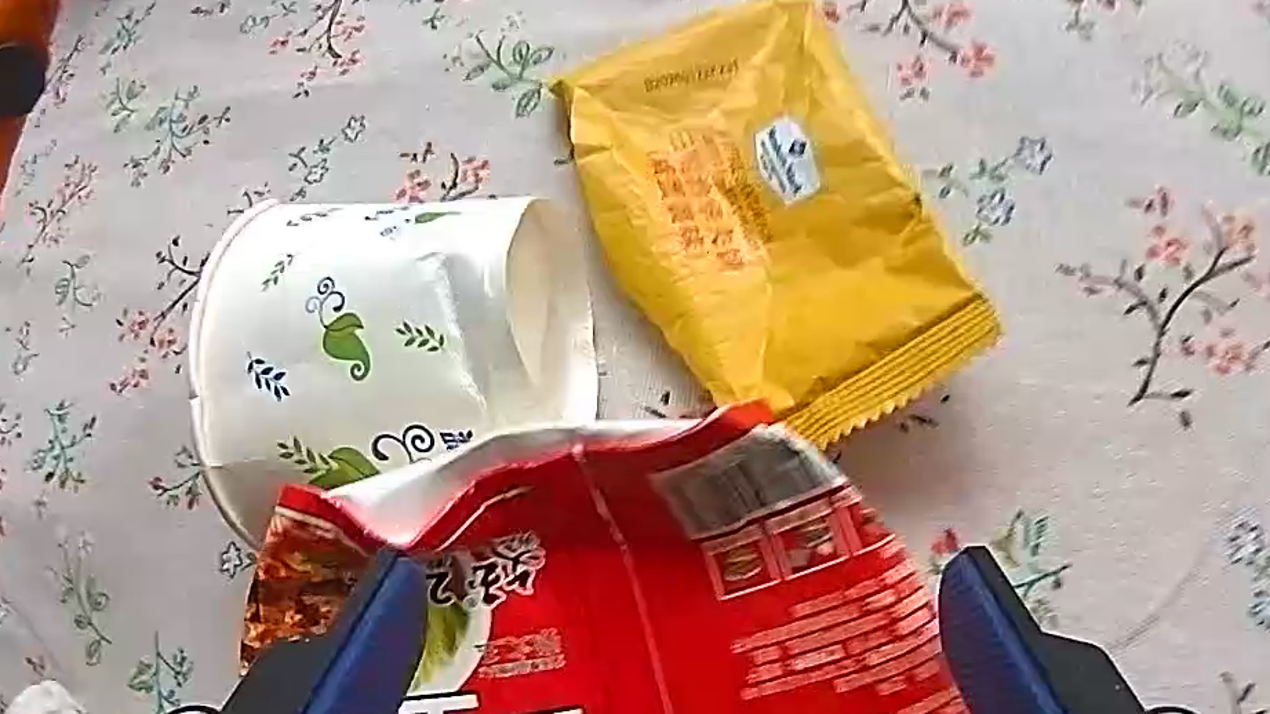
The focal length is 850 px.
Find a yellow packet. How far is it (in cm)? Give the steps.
Location: (770, 219)
Opposite edges: (627, 302), (892, 146)
Span in the image = √((892 - 627)² + (302 - 146)²) = 308 px
Real span ≈ 6.9 cm
Distance from the camera = focal length · real span / span in the image = 850 · 6.9 / 308 = 19.0 cm
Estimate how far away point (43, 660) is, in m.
0.210
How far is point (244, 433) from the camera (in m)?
0.170
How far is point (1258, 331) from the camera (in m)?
0.163
